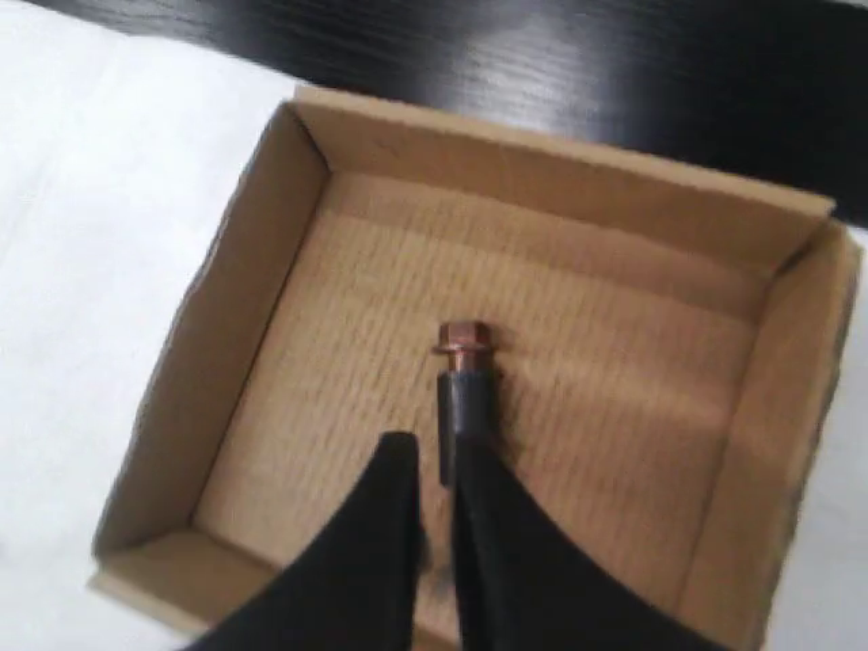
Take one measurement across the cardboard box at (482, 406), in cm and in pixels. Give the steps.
Real span ≈ 16.9 cm
Edges: (167, 341), (806, 474)
Apparent span = √((806 - 167)² + (474 - 341)²) = 653 px
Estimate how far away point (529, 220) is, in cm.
21.9
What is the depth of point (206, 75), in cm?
25.5
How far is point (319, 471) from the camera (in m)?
0.215
